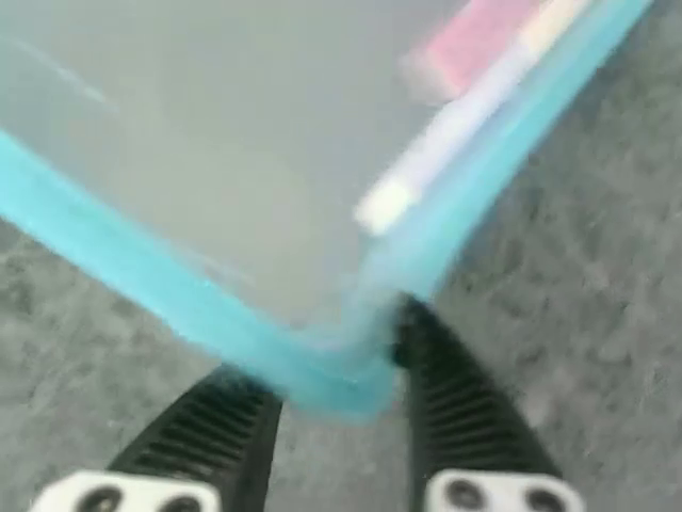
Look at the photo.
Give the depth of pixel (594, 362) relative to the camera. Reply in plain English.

Looks like 18.3 cm.

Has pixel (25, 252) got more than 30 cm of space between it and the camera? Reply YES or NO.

NO

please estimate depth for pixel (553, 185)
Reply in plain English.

It's about 17.1 cm away.

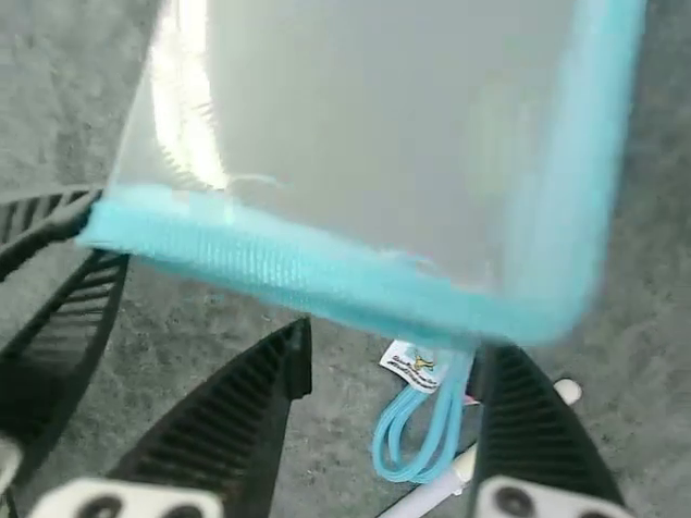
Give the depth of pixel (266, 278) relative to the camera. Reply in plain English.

Looks like 13.1 cm.

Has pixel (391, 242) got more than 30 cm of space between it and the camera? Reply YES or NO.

NO

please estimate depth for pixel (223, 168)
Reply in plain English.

It's about 16.4 cm away.

